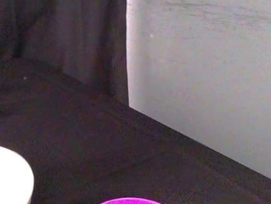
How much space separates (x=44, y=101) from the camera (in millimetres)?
539

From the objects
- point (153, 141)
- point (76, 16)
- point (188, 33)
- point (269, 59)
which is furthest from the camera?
point (76, 16)

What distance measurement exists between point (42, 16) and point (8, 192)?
695 millimetres

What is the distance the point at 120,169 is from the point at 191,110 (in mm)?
483

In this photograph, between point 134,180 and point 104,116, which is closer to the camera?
point 134,180

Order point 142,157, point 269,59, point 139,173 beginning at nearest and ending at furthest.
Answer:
1. point 139,173
2. point 142,157
3. point 269,59

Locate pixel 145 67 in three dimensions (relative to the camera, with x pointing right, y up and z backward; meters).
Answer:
(0.028, 0.102, -0.916)

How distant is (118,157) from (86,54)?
1.865ft

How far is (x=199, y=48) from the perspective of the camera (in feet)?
2.483

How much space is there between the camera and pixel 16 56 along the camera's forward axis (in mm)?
821

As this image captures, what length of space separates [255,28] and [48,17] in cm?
53.3

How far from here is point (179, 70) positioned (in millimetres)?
818

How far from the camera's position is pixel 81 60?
35.58 inches

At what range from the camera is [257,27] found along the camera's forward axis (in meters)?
0.644

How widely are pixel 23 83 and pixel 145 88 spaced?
410 mm

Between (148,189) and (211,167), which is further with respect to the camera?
(211,167)

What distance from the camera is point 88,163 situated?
14.52 inches

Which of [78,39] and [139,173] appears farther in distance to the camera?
[78,39]

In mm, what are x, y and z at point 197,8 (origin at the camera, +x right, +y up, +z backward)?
(145, 218, -741)

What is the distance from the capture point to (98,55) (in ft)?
2.892

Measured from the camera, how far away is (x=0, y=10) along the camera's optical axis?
0.763 m

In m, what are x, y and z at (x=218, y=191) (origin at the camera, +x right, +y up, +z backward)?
(0.092, -0.100, -0.335)

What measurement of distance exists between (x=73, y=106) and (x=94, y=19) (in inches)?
16.44
